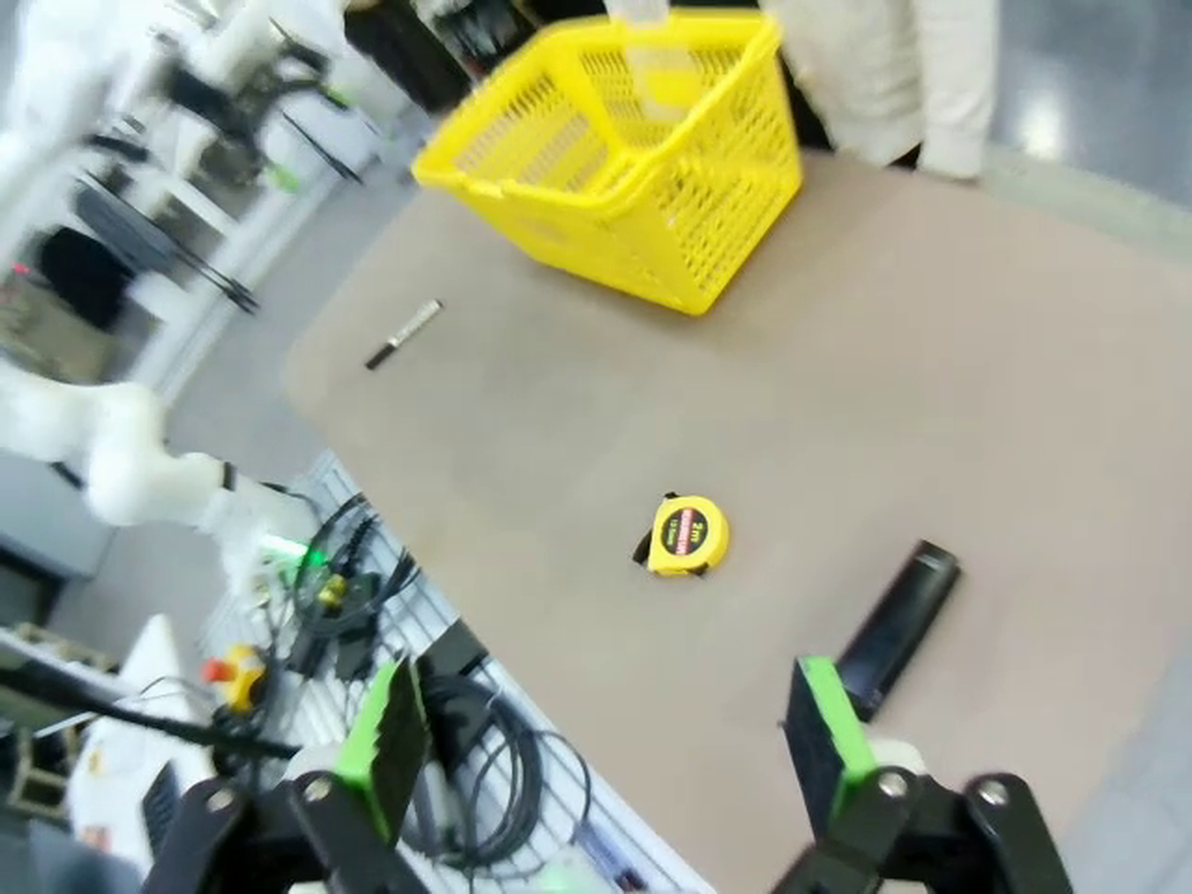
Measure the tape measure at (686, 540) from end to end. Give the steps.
True size: about 6.3 cm
Edge pixels: (669, 574), (708, 499)
Size in pixels = sqrt((708 - 669)^2 + (574 - 499)^2) = 85 px
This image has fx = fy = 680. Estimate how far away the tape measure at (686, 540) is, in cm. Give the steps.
Depth = focal length * true size / size in pixels = 680 * 6.3 / 85 = 50.4 cm
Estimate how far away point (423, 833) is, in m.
0.63
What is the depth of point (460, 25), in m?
2.67
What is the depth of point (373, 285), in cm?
101.3
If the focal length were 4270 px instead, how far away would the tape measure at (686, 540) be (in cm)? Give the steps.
Depth = focal length * true size / size in pixels = 4270 * 6.3 / 85 = 316.5 cm
